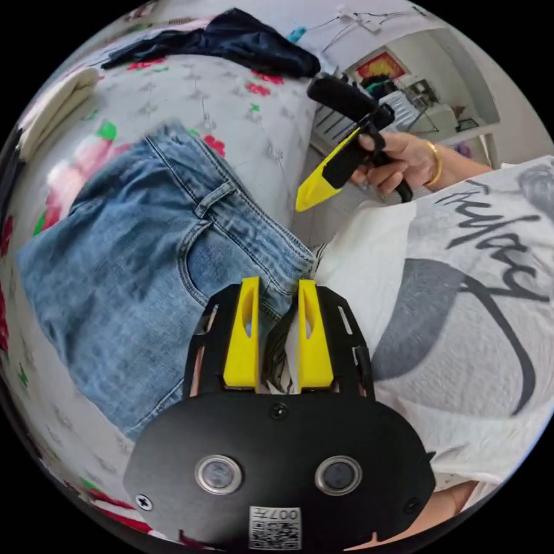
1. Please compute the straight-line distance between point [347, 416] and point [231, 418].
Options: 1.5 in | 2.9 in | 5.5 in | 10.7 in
1.5 in
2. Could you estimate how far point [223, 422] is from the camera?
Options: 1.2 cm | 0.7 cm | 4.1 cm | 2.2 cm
4.1 cm
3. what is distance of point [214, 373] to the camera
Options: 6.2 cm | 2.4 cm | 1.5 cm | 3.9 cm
6.2 cm
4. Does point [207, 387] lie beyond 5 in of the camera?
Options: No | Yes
No
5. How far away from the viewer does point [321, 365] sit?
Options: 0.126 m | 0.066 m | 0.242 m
0.066 m
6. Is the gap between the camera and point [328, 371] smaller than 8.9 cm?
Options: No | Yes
Yes
